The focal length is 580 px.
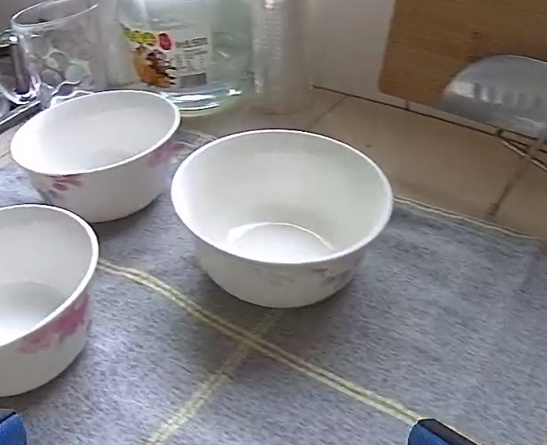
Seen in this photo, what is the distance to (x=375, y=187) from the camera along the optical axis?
30.6cm

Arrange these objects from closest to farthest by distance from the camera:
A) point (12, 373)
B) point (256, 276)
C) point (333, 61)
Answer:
point (12, 373) → point (256, 276) → point (333, 61)

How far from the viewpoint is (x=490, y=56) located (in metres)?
0.348

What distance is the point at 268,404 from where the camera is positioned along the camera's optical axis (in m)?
0.256

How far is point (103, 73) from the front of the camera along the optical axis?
49.6 centimetres

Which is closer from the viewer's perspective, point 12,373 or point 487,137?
point 12,373

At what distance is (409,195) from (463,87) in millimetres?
80

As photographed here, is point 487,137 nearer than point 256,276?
No

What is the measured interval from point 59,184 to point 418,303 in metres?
0.210

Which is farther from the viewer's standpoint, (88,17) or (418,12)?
(88,17)

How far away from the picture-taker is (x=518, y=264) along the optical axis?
329 millimetres

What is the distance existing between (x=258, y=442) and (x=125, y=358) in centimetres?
8.0

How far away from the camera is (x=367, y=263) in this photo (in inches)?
13.13

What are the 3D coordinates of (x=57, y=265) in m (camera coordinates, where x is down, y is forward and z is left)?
(0.021, 0.289, 0.110)

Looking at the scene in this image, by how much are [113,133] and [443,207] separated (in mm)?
229

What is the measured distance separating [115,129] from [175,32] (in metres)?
0.098

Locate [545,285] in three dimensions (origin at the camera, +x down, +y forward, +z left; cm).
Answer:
(3.3, 31.4, -15.6)

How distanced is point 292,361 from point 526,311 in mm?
132

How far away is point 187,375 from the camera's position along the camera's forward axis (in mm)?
270

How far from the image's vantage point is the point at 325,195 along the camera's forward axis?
1.098 feet

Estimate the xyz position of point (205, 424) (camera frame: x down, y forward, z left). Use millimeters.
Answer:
(88, 248, 29)

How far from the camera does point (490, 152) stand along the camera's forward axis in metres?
0.435

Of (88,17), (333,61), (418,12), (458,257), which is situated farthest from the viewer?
(333,61)
